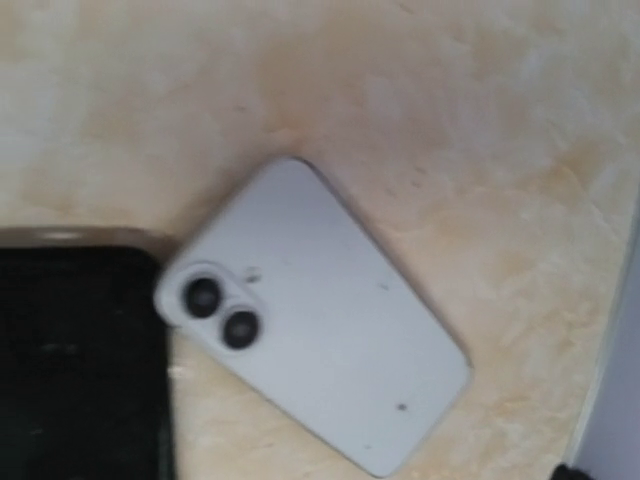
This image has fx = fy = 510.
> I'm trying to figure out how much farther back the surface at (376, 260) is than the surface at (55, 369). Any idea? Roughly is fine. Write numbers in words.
thirty-three millimetres
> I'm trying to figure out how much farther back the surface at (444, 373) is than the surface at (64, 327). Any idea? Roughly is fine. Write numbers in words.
sixty-six millimetres
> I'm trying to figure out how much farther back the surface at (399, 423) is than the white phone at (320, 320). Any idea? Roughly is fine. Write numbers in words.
thirty-two millimetres
